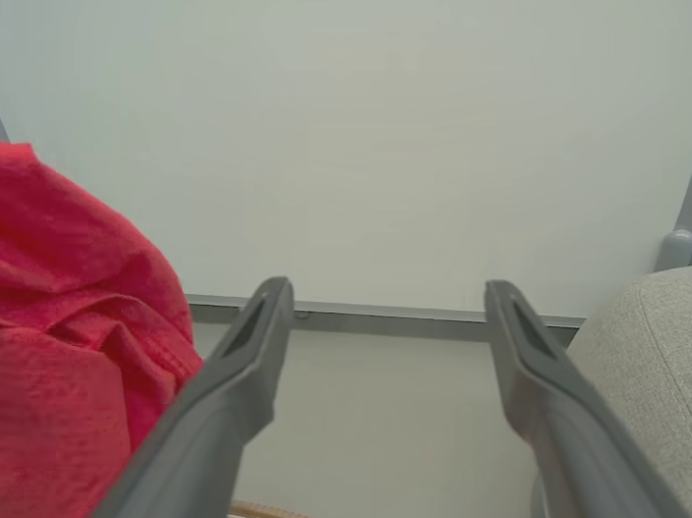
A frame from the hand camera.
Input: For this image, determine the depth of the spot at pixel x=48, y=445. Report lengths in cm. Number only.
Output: 21.9
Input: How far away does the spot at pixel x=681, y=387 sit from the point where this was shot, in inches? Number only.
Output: 11.3
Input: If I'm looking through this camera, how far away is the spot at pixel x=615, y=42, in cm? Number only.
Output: 51.1
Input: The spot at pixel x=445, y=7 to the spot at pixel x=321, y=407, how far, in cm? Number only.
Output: 54.7
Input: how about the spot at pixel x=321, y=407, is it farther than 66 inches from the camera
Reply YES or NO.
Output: NO
